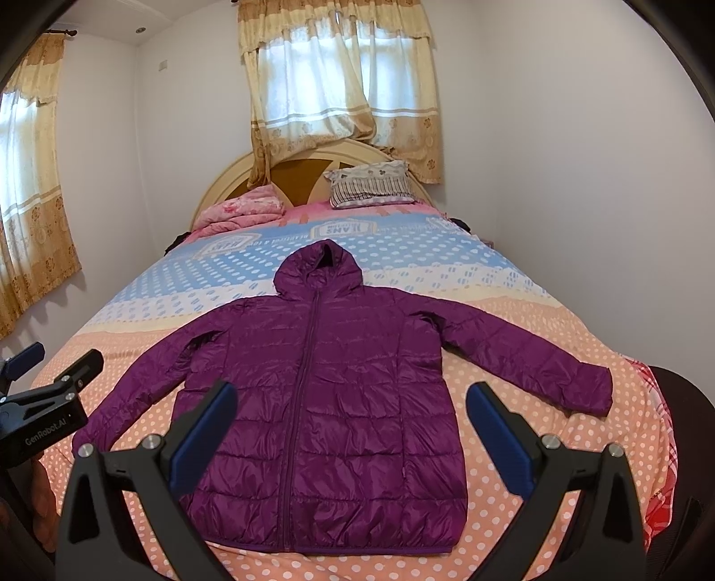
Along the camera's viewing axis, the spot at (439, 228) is 1117 mm out.
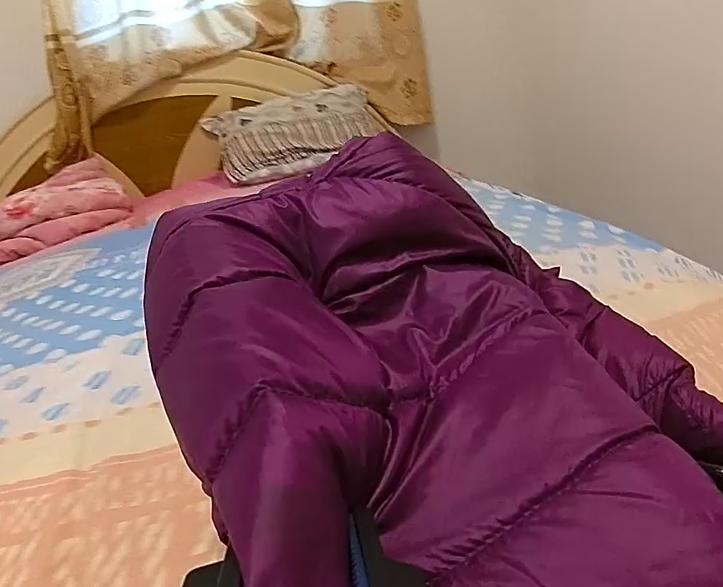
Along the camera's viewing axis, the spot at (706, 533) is 84 mm out.
